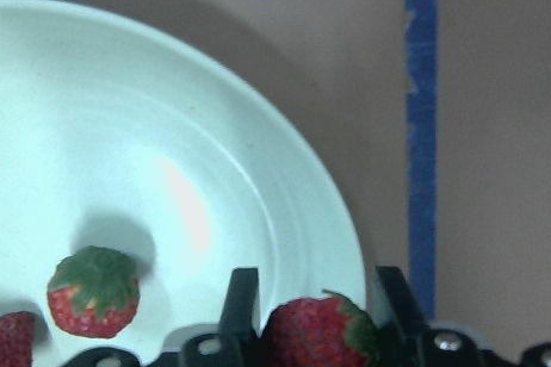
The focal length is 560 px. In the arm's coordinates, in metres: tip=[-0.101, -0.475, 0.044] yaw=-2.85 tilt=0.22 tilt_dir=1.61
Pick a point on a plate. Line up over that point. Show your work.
Plate: pixel (56, 126)
Spot straight below the gripper: (317, 301)
Gap right in the image: about -0.092 m
Gap up in the image: about 0.034 m
Image right, in the arm's axes = (cos(yaw), sin(yaw)) = (cos(-2.85), sin(-2.85)) = (-0.958, -0.287)
Image up, in the arm's axes = (-sin(yaw), cos(yaw)) = (0.287, -0.958)
Move = gap right * image right + gap up * image up = -0.092 * (-0.958, -0.287) + 0.034 * (0.287, -0.958) = (0.098, -0.006) m
Target = tip + move = (-0.101, -0.475) + (0.098, -0.006) = (-0.003, -0.481) m
Distance to move = sqrt(0.098^2 + (-0.006)^2) = 0.098 m
Lined up already (within 0.02 m)? 0.098 >= 0.02, so no
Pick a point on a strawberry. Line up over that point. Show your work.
Strawberry: pixel (93, 296)
Spot straight below the gripper: (317, 301)
Gap right in the image: about -0.080 m
Gap up in the image: about -0.022 m
Image right, in the arm's axes = (cos(yaw), sin(yaw)) = (cos(-2.85), sin(-2.85)) = (-0.958, -0.287)
Image up, in the arm's axes = (-sin(yaw), cos(yaw)) = (0.287, -0.958)
Move = gap right * image right + gap up * image up = -0.080 * (-0.958, -0.287) + (-0.022) * (0.287, -0.958) = (0.070, 0.044) m
Target = tip + move = (-0.101, -0.475) + (0.070, 0.044) = (-0.031, -0.431) m
Distance to move = sqrt(0.070^2 + 0.044^2) = 0.083 m
Lined up already (within 0.02 m)? 0.083 >= 0.02, so no
